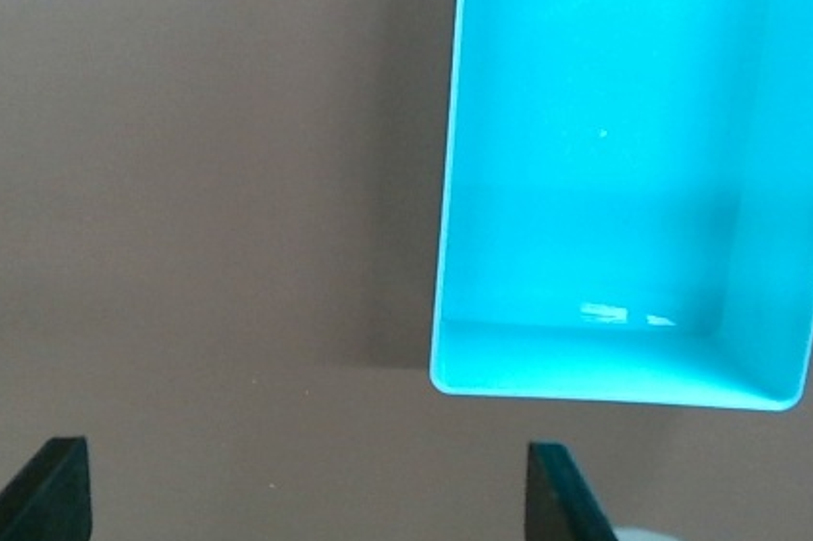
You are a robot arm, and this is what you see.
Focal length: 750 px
(1) Looking through the gripper camera, what's the vertical distance between the gripper's aim line and the bin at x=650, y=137?
Solution: up 5.2 centimeters
(2) The bin: left or right of the hand?
Solution: right
(3) Determine if the end effector, advanced 24 centimeters along its pointing direction, would still be short of the bin. True or false?
Solution: true
